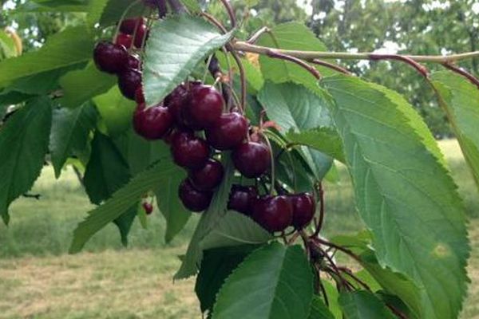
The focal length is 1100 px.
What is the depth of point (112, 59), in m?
0.66
